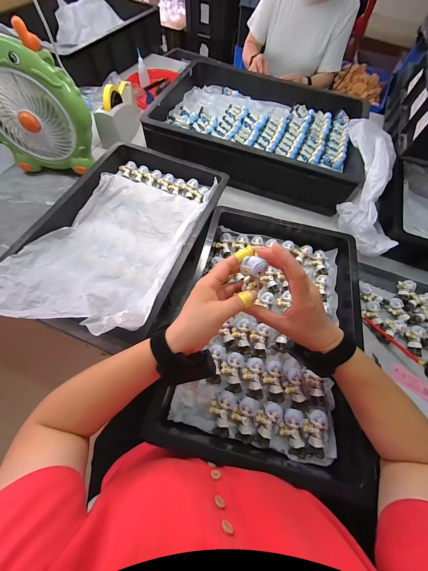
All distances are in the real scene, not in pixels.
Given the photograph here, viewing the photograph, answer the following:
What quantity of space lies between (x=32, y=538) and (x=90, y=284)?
1.021ft

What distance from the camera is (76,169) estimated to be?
1.938 feet

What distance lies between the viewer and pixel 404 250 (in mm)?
513

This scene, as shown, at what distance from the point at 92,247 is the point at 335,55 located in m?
1.18

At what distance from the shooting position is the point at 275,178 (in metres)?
0.58

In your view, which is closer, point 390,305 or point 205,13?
point 390,305

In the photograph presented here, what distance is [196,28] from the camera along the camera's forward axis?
168.1 cm

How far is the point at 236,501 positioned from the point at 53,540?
157 millimetres

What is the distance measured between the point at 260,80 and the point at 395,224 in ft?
2.09

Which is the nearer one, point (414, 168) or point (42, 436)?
point (42, 436)

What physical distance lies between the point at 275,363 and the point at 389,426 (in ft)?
0.51

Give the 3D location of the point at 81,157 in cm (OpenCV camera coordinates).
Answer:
(-34.9, -33.7, 55.9)

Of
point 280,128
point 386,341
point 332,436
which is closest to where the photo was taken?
point 332,436

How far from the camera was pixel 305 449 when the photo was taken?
0.34 m

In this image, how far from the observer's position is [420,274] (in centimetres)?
52.0

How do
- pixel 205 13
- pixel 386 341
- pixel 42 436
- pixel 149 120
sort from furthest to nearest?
pixel 205 13 → pixel 149 120 → pixel 386 341 → pixel 42 436

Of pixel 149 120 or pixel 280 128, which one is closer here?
pixel 149 120

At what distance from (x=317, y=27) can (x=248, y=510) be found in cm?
134.7

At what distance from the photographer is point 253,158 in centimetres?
54.8

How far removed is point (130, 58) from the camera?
856 millimetres

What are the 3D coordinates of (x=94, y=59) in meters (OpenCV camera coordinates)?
(-0.420, -0.791, 0.740)

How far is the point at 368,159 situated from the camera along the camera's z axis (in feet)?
1.68

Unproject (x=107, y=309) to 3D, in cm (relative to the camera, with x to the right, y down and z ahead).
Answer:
(-17.9, 3.9, 36.0)
